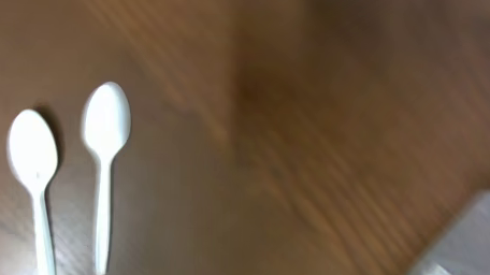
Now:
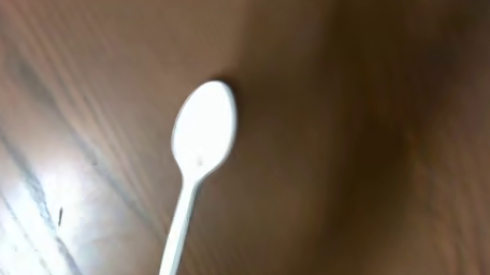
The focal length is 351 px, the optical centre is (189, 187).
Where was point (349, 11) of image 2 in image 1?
[118, 35]
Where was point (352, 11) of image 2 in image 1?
[120, 34]
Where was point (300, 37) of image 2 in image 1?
[88, 63]
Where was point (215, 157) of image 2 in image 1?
[52, 169]
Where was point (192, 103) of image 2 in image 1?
[19, 133]
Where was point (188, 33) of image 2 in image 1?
[5, 85]
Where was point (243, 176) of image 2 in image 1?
[83, 178]
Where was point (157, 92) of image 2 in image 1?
out of view
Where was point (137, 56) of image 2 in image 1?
out of view
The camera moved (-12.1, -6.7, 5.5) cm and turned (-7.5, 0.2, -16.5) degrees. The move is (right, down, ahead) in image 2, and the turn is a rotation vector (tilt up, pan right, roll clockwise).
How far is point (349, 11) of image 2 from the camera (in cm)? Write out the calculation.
Match in image 1: (118, 35)
Lens distortion: small
With the camera's turn undone = (118, 35) rotated by (7.5, -0.2, 16.5) degrees = (168, -38)
Parallax in x = 168 - 349 = -181 px
Pixels from centre = 168 - 189 = -21 px
Depth = (focal length * move right - pixels from centre * move ahead) / parallax = (351 * (-12.1) - (-21) * 5.5) / (-181) = (-4247.1 - (-115.5)) / (-181) = -4131.6 / (-181) = 22.8 cm
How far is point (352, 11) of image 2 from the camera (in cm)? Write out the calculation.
Match in image 1: (120, 34)
Lens distortion: small
With the camera's turn undone = (120, 34) rotated by (7.5, -0.2, 16.5) degrees = (170, -39)
Parallax in x = 170 - 352 = -182 px
Pixels from centre = 170 - 189 = -19 px
Depth = (focal length * move right - pixels from centre * move ahead) / parallax = (351 * (-12.1) - (-19) * 5.5) / (-182) = (-4247.1 - (-104.5)) / (-182) = -4142.6 / (-182) = 22.8 cm
